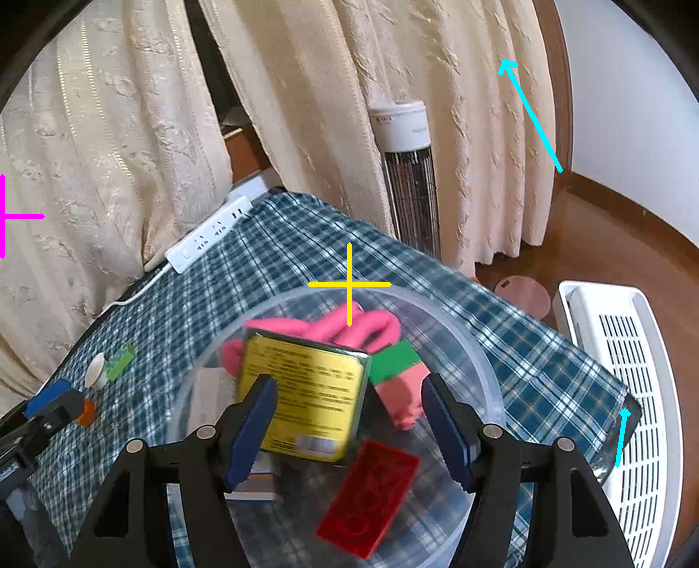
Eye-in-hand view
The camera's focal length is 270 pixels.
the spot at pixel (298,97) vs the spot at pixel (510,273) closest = The spot at pixel (298,97)
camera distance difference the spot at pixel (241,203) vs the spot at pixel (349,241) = 13.5 cm
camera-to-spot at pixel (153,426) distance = 20.0 cm
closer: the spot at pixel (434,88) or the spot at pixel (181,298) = The spot at pixel (181,298)
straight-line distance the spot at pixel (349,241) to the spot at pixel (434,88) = 58.3 cm
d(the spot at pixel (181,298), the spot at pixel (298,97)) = 40.8 cm
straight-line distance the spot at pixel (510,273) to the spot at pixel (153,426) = 137.1 cm
